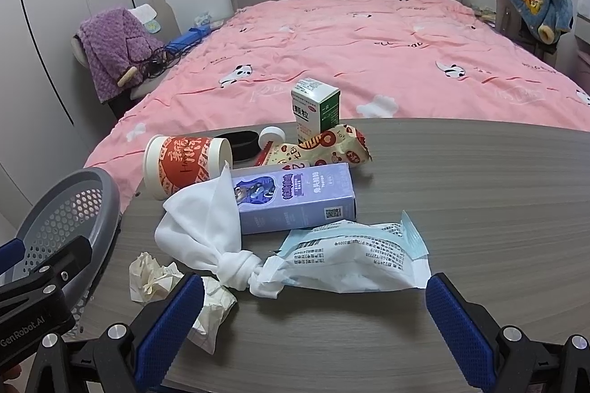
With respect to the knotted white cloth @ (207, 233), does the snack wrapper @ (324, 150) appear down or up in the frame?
Up

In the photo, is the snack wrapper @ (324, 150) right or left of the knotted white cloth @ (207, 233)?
Right

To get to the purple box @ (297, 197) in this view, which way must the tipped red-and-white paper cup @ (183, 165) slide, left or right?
Right

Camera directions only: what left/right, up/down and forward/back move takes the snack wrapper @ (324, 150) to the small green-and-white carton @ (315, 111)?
Left by 0.9 centimetres; up by 3.3 centimetres; back by 1.9 centimetres

